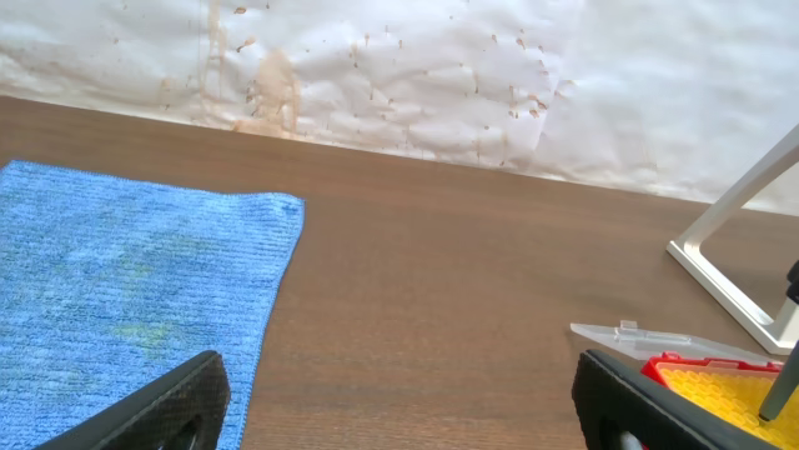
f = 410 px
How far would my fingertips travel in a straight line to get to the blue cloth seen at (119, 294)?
around 285 mm
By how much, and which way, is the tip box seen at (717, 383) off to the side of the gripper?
right 224 mm
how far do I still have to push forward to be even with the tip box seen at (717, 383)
around 150 mm
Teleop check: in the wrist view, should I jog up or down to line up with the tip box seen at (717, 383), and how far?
down 154 mm
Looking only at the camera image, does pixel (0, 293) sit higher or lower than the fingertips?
higher
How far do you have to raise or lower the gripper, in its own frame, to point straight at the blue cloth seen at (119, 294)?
down 103 mm
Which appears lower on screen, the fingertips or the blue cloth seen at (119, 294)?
the fingertips
